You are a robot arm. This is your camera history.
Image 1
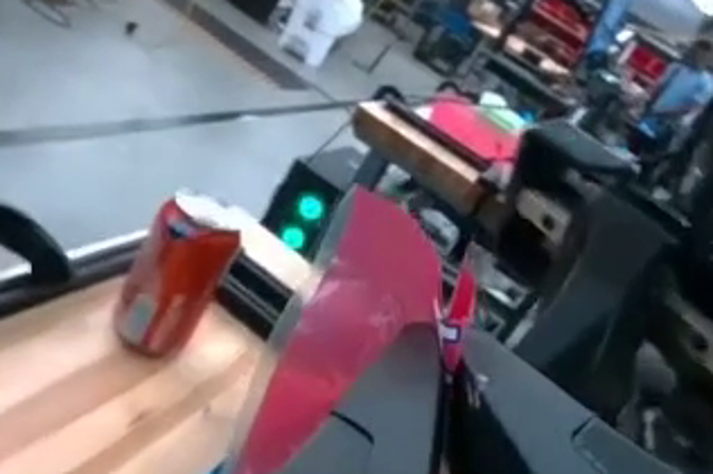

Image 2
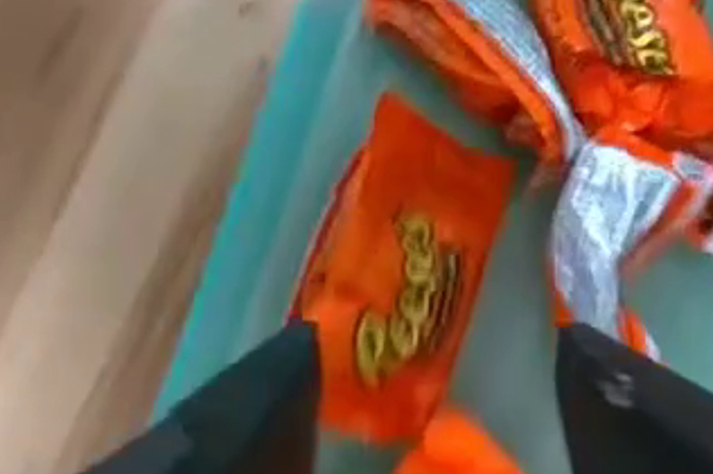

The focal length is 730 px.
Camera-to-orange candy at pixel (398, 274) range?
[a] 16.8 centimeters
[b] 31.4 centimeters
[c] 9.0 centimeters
[a]
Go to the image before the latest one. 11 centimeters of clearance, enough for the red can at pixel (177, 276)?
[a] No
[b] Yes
[b]
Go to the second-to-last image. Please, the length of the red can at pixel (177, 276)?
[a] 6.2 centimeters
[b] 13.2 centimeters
[b]
